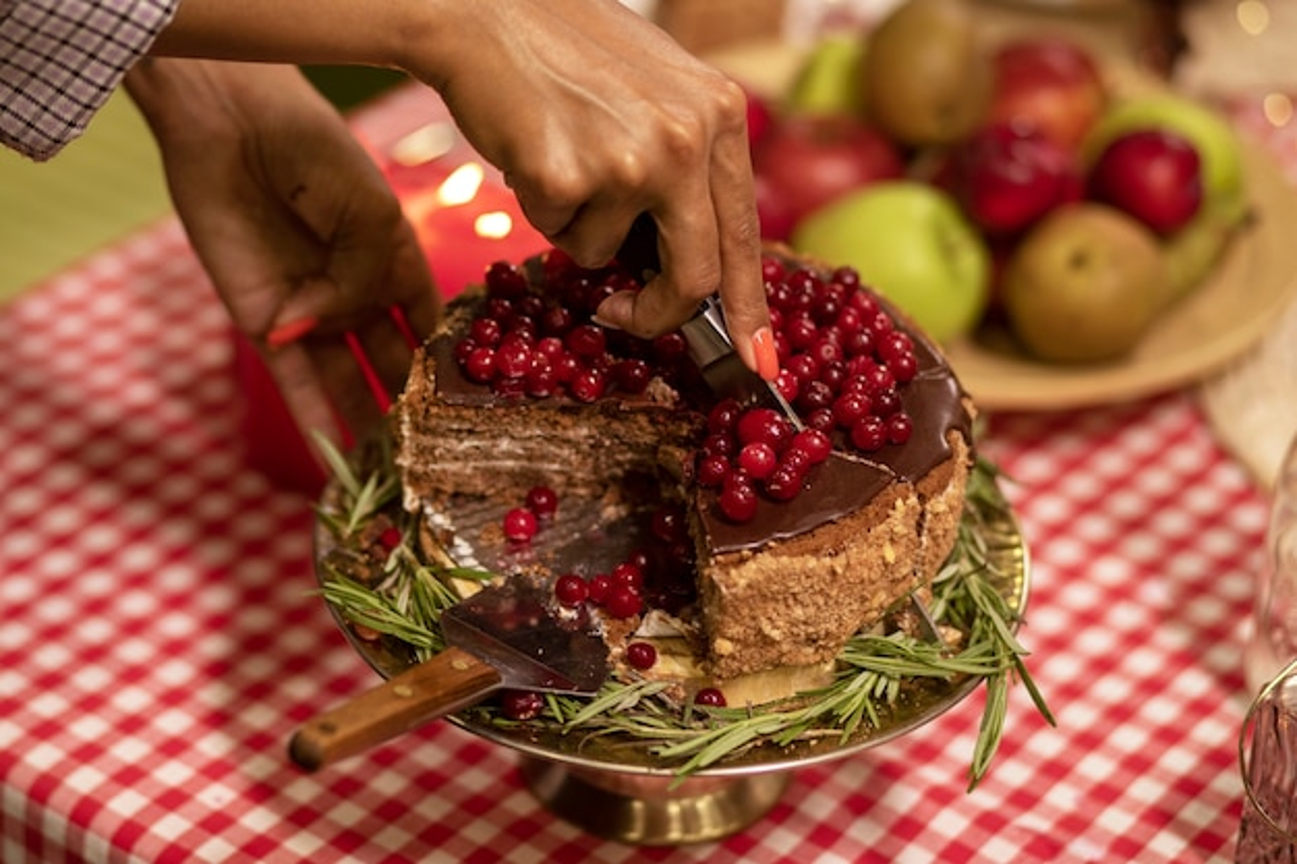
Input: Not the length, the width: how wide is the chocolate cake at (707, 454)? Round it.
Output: That'd be about 21 cm.
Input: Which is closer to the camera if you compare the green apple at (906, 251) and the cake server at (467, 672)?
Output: The cake server, I think.
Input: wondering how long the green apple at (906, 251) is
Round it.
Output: Looks like 9 cm.
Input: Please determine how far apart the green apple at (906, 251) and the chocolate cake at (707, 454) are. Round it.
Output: That's roughly 34 cm.
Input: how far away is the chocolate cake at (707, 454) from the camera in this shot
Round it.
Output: Somewhere near 96 cm.
